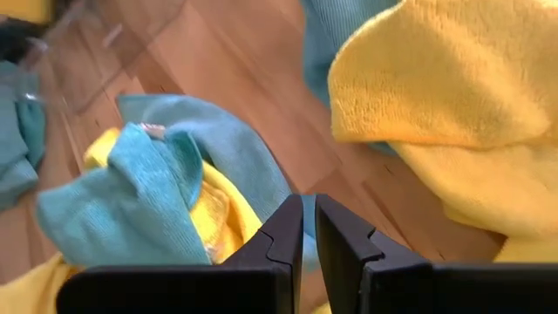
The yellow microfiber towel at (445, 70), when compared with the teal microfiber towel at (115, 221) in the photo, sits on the right.
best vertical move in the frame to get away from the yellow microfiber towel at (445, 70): down
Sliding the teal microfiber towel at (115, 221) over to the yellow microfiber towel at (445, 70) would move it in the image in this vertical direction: up.
